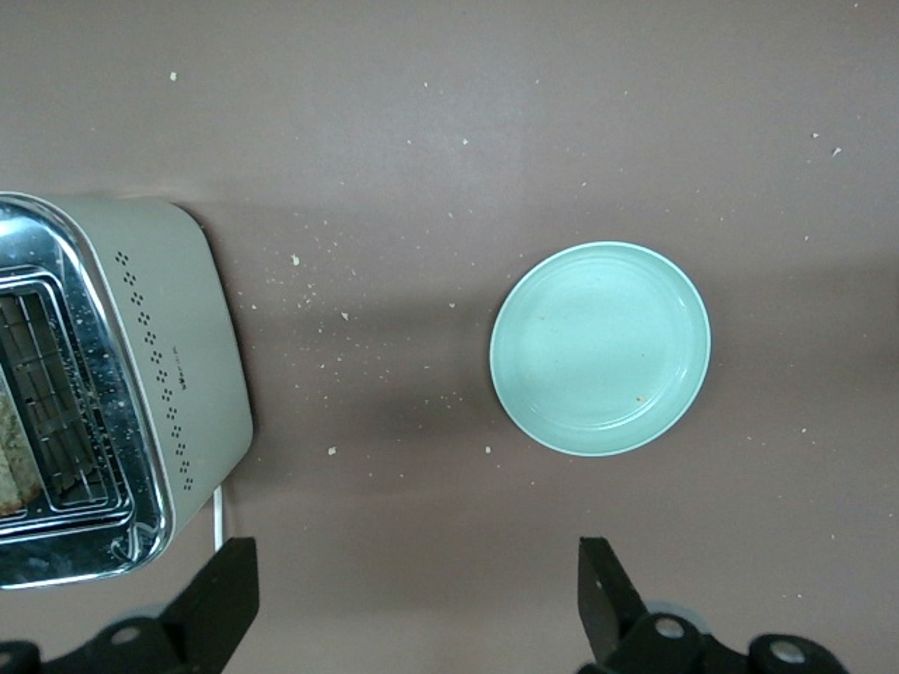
### Pulling the plate near (600, 344) to centre it in the picture: is the leading edge its left or right side? Answer in JSON.
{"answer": "left"}

### If each half of the frame held a separate inventory, which half's inventory, right or left, would be missing the toaster? Answer in JSON.
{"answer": "right"}

